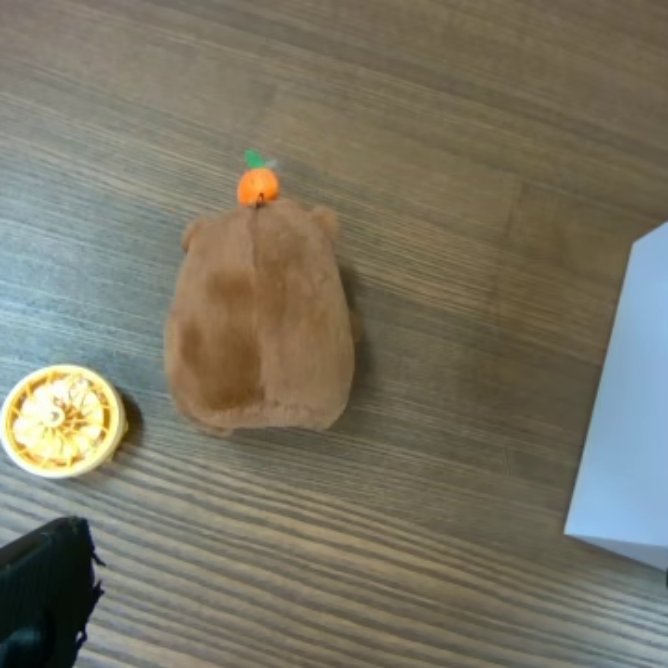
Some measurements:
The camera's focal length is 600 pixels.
- If the small yellow disc @ (64, 425) slid steadily leftward across the picture while the brown plush toy @ (258, 323) stayed put, would their side-to-side gap shrink at first?
- no
- If you removed whichever of the brown plush toy @ (258, 323) or the small yellow disc @ (64, 425) is further left in the image, which would remain?
- the brown plush toy
